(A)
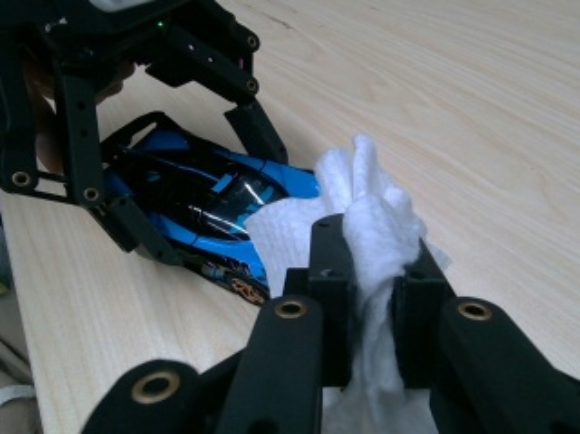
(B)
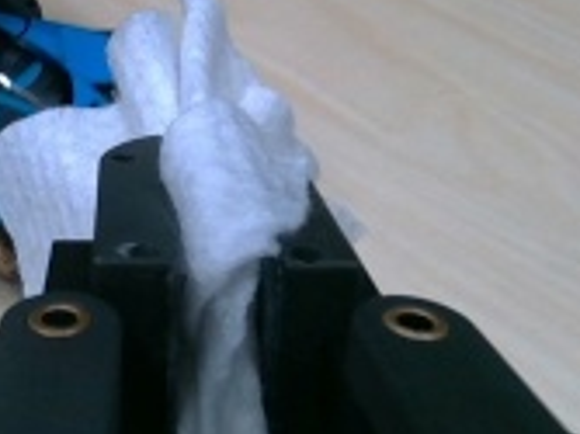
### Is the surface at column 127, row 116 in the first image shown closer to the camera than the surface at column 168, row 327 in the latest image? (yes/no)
No

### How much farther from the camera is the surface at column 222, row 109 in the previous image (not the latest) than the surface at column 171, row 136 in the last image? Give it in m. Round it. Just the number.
0.20

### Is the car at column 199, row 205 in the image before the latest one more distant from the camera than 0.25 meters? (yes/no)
No

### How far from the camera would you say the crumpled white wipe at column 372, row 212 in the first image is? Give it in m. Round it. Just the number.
0.09

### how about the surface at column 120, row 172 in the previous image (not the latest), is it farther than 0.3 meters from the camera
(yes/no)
No

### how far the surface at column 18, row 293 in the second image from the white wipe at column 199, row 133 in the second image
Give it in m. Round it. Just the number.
0.11

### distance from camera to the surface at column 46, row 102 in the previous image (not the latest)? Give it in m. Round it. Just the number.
0.16

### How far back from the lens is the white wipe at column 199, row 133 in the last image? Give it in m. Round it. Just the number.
0.10

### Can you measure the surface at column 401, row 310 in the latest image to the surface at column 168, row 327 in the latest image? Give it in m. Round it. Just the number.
0.02

